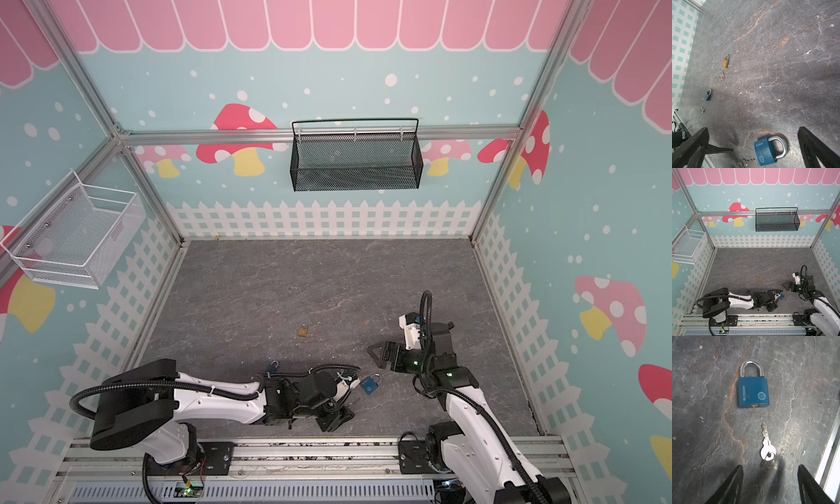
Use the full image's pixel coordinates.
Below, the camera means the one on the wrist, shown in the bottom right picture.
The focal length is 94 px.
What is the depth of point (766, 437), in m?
0.12
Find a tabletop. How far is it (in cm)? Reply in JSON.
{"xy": [677, 408], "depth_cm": 10.6}
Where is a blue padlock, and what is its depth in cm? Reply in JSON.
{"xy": [754, 392], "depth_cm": 11.5}
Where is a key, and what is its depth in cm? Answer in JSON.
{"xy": [767, 444], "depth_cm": 12.0}
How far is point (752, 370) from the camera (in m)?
0.14
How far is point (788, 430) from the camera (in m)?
0.13
